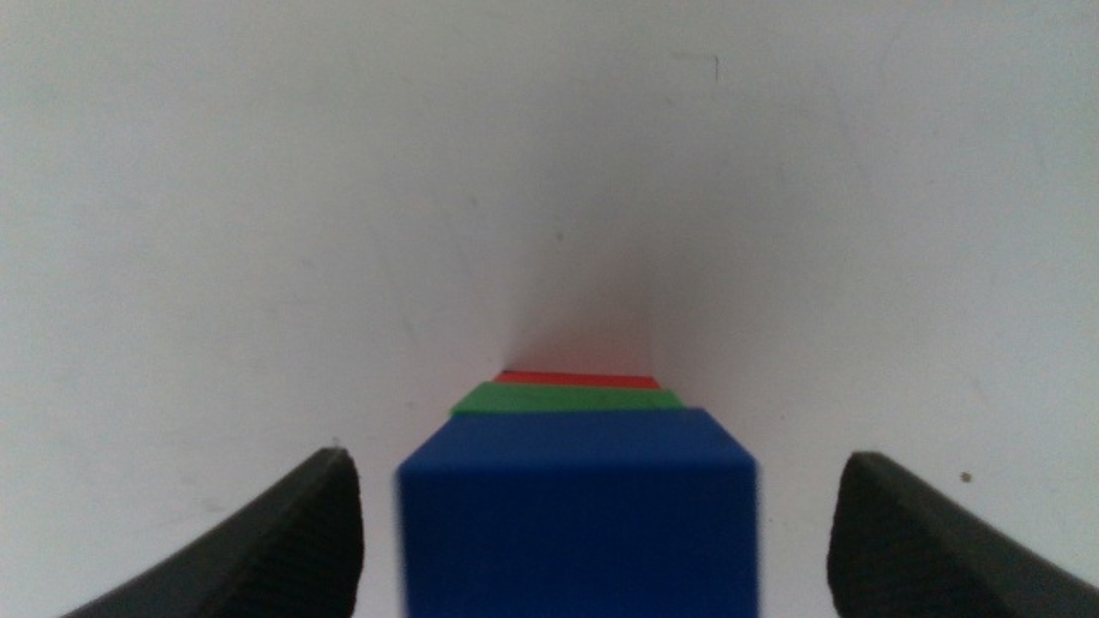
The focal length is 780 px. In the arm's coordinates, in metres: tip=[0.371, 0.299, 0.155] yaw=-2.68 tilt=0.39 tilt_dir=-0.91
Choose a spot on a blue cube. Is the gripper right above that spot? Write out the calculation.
Blue cube: pixel (577, 514)
Spot straight below the gripper: (596, 477)
Gap right in the image ≈ -0.004 m
Gap up in the image ≈ -0.007 m
Image right, in the arm's axes = (cos(yaw), sin(yaw)) = (cos(-2.68), sin(-2.68)) = (-0.895, -0.445)
Image up, in the arm's axes = (-sin(yaw), cos(yaw)) = (0.445, -0.895)
Move = gap right × image right + gap up × image up = -0.004 × (-0.895, -0.445) + (-0.007) × (0.445, -0.895) = (0.000, 0.008) m
New position = tip + move = (0.371, 0.299) + (0.000, 0.008) = (0.371, 0.307) m
Length of the move = √(0.000² + 0.008²) = 0.008 m
Lined up (within 0.02 m)? 0.008 < 0.02, so yes
